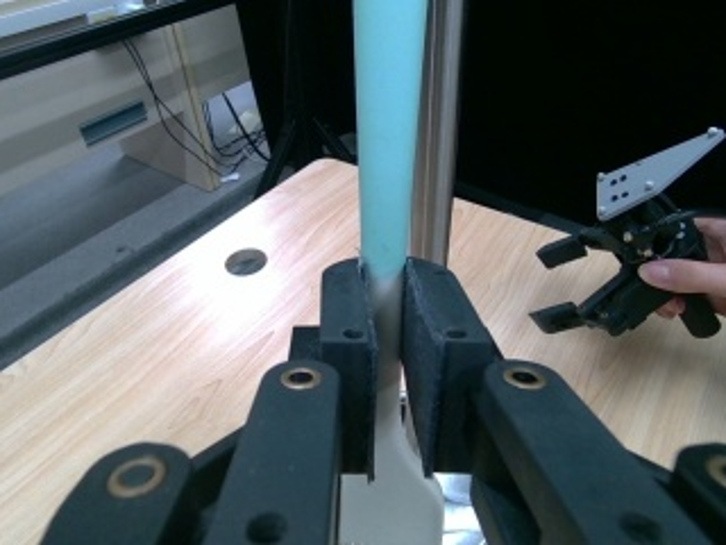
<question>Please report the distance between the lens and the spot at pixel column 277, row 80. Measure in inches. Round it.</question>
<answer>Approximately 57 inches</answer>
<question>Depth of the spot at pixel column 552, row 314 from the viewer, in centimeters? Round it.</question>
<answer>Approximately 41 centimeters</answer>
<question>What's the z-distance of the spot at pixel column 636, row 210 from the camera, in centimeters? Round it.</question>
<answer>Approximately 36 centimeters</answer>
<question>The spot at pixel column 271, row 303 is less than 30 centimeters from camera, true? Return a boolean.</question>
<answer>False</answer>
